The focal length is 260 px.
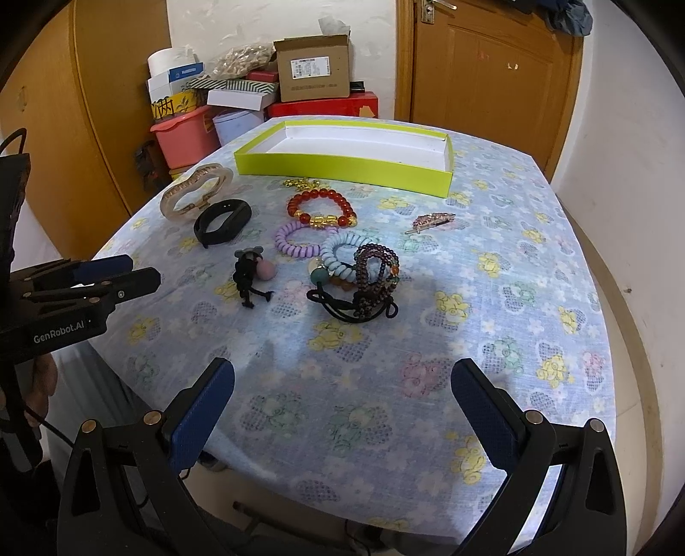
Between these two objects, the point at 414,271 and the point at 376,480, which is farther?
the point at 414,271

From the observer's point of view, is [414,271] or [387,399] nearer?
[387,399]

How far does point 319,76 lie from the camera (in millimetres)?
687

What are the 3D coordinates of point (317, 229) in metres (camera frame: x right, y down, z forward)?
(-0.021, -0.053, 0.236)

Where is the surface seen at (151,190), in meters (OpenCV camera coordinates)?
(-0.711, -0.362, 0.754)

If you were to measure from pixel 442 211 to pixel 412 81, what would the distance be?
3.037ft

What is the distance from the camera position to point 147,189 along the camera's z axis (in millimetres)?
731

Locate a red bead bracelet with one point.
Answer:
(321, 208)

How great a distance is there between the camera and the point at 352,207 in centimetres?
25.5

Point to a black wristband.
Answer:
(223, 223)

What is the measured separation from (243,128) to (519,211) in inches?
33.92

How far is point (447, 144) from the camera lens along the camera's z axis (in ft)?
1.039

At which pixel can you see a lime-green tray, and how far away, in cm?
(342, 169), 27.6 cm

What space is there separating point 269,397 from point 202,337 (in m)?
0.069

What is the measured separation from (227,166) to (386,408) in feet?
1.277

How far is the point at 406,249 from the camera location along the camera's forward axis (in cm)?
21.5

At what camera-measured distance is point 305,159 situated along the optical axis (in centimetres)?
27.6

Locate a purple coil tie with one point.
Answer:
(297,241)

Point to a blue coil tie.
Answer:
(342,256)

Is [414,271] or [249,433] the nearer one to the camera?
[249,433]

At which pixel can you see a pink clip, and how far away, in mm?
(430, 223), 234 mm

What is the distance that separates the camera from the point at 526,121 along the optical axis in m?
0.804

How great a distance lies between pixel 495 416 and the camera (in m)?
0.066
